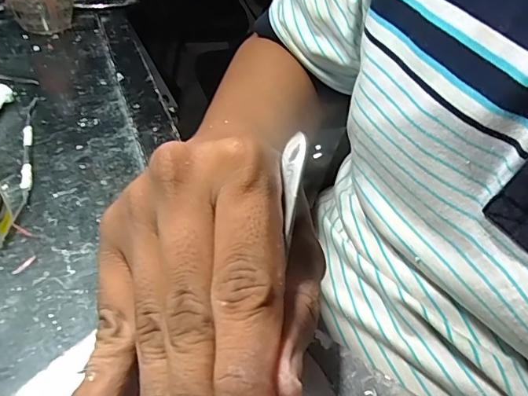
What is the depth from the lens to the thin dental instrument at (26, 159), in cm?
34.0
